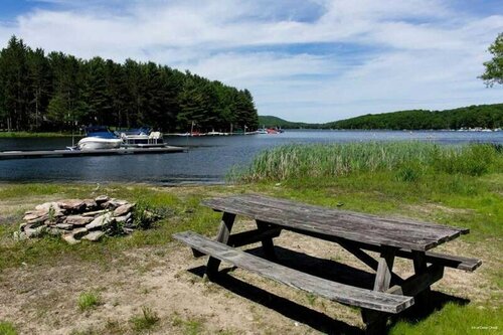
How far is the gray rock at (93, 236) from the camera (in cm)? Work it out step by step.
Endpoints: (81, 238), (104, 234)
True size ≈ 37.1 cm
Apparent size = sqrt((104 - 81)^2 + (238 - 234)^2) = 23 px
Focal length ≈ 440 px
Depth = focal length * true size / apparent size = 440 * 37.1 / 23 = 709.7 cm
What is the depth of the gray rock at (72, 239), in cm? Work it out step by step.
Endpoints: (61, 236), (80, 241)
True size ≈ 30.5 cm
Apparent size = sqrt((80 - 61)^2 + (241 - 236)^2) = 20 px
Depth = focal length * true size / apparent size = 440 * 30.5 / 20 = 671.0 cm
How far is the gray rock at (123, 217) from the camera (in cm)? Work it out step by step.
Endpoints: (115, 219), (131, 213)
True size ≈ 29.4 cm
Apparent size = sqrt((131 - 115)^2 + (219 - 213)^2) = 17 px
Depth = focal length * true size / apparent size = 440 * 29.4 / 17 = 760.9 cm
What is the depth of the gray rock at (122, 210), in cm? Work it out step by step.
Endpoints: (112, 213), (134, 206)
True size ≈ 40.6 cm
Apparent size = sqrt((134 - 112)^2 + (213 - 206)^2) = 23 px
Depth = focal length * true size / apparent size = 440 * 40.6 / 23 = 776.7 cm
